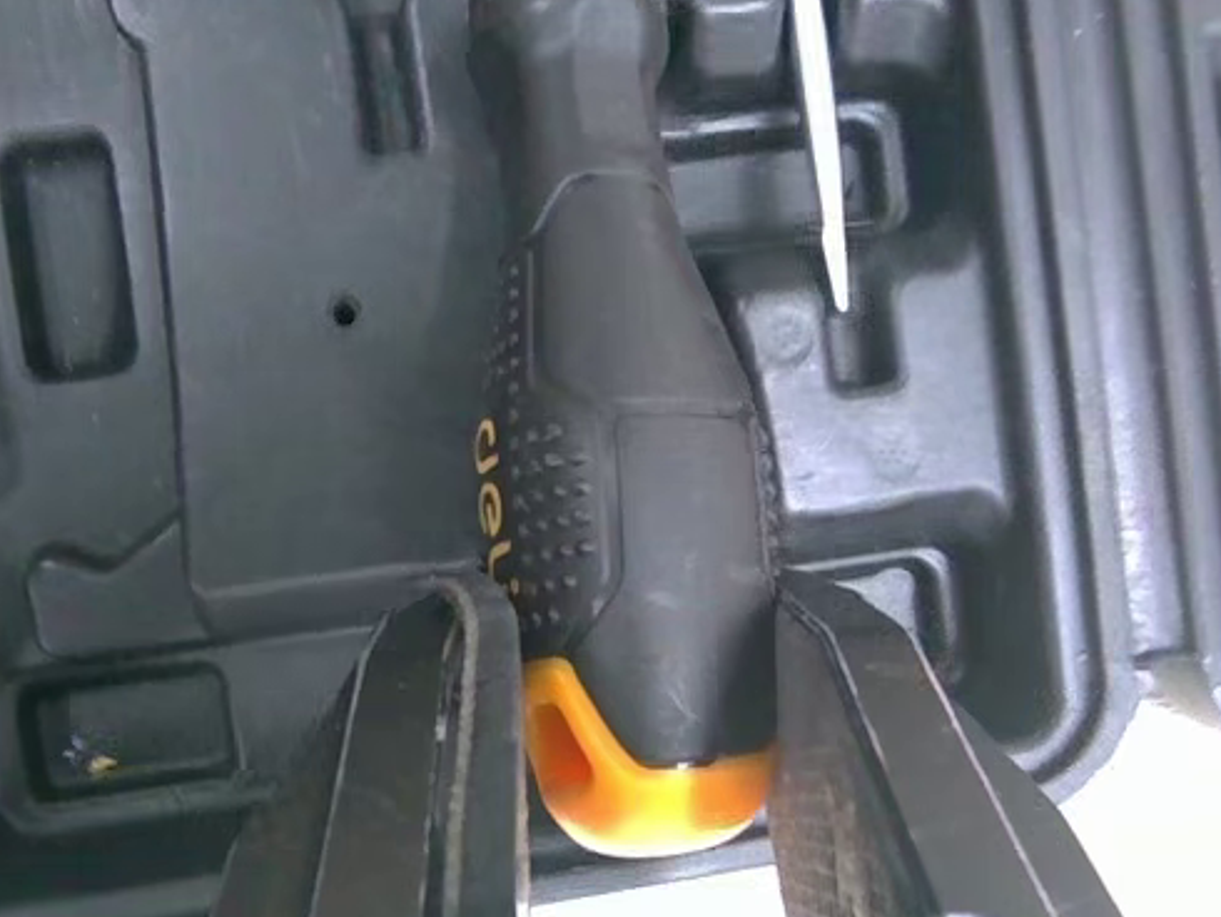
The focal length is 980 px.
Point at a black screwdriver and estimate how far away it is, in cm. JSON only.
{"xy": [619, 389], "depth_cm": 8.7}
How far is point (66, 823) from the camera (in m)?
0.12
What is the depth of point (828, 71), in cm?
12.1
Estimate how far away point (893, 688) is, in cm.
7.2
